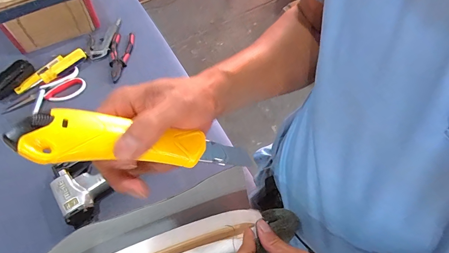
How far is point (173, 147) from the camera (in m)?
0.214
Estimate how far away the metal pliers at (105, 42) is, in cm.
74.1
